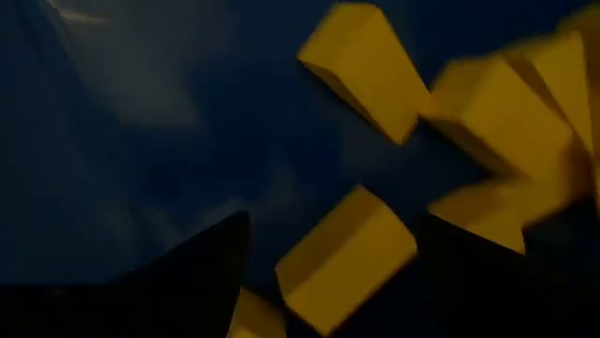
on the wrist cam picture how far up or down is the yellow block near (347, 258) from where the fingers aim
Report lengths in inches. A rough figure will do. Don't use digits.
down: one inch
